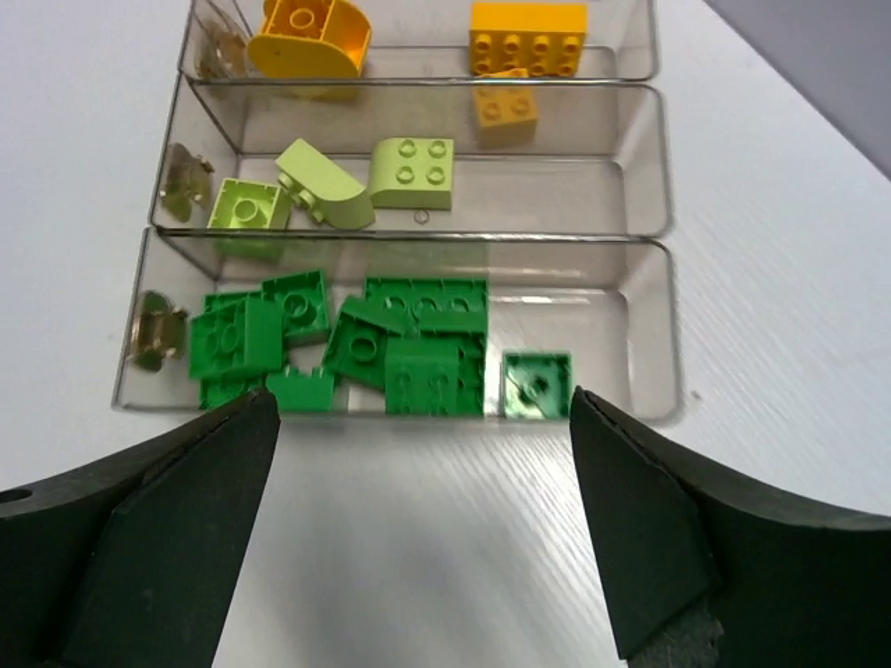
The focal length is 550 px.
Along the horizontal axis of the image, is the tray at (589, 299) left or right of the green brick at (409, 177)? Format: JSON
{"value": "right"}
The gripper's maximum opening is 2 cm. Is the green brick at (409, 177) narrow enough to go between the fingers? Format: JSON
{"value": false}
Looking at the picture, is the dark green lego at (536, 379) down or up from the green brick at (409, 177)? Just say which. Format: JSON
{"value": "down"}
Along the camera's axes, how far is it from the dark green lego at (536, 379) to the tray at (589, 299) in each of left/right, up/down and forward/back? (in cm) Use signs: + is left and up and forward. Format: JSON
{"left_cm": -3.3, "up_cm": 4.0, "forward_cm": 3.0}
